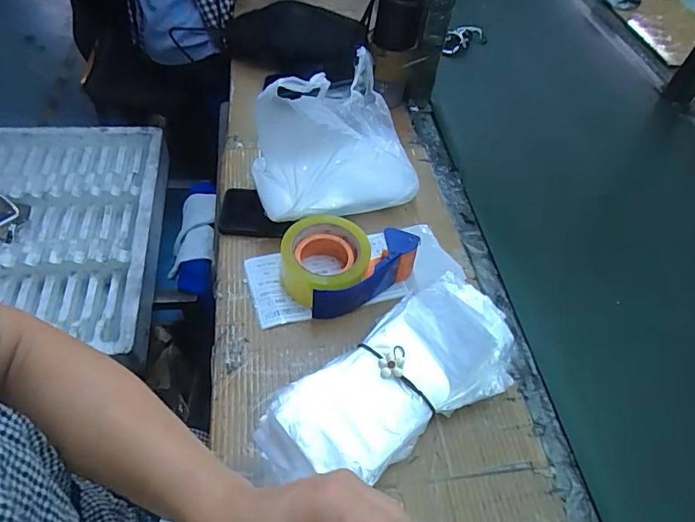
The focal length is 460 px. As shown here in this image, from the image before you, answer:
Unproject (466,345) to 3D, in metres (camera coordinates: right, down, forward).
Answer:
(0.121, 0.086, 0.468)

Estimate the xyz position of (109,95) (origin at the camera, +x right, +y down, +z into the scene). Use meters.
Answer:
(-0.725, -0.504, 1.407)

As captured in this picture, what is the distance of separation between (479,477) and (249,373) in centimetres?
25.1

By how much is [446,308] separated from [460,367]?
0.062 meters

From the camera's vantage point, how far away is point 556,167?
1140 mm

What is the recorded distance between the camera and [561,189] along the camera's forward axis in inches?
45.77

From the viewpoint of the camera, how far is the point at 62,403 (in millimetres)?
307

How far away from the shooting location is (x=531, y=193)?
119.8cm

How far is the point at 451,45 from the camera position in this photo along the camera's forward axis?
3.132ft

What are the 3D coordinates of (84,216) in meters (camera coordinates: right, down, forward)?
(-0.499, -0.084, 0.875)

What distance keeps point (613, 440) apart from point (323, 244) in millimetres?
447

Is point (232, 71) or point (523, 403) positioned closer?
point (523, 403)

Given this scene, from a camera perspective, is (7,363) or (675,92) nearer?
(7,363)

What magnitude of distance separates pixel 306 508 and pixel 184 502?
82 millimetres

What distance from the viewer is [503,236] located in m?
1.253

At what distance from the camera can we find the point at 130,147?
1.006m

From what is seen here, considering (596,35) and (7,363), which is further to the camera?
(596,35)

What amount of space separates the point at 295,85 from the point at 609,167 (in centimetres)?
87.5

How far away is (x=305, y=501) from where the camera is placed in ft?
0.837

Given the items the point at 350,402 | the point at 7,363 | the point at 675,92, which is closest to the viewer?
the point at 7,363

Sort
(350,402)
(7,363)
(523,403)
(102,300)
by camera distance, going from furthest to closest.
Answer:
(102,300), (523,403), (350,402), (7,363)

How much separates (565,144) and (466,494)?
94.5 cm

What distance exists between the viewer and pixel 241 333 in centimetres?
51.4
